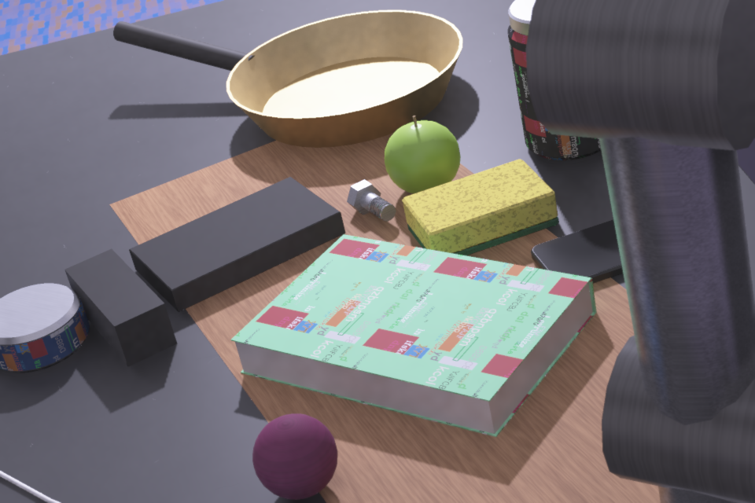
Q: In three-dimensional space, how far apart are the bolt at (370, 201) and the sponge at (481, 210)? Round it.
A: 0.12 meters.
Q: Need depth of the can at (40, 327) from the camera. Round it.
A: 1.19 meters.
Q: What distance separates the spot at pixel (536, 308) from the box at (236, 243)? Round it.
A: 0.30 meters.
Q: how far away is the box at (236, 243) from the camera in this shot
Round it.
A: 1.27 meters.
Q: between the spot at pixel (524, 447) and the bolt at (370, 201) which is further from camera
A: The bolt at (370, 201).
